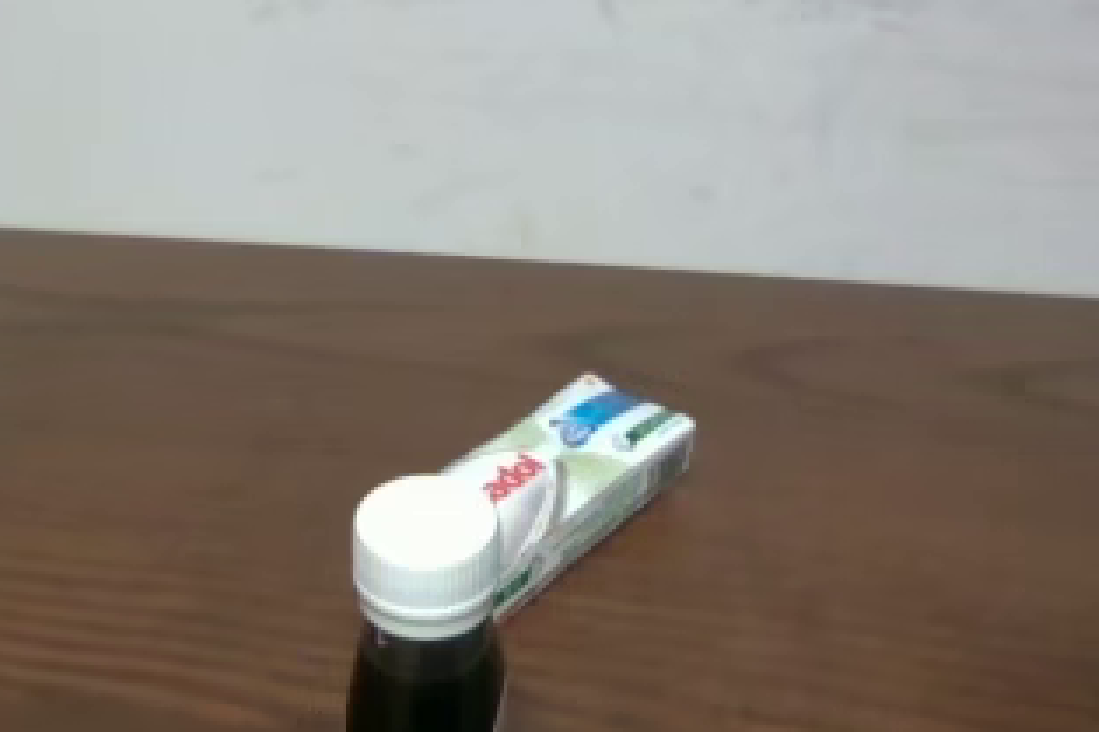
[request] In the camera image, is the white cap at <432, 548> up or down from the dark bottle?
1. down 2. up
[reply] 2. up
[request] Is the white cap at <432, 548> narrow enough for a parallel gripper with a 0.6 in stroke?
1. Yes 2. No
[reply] 2. No
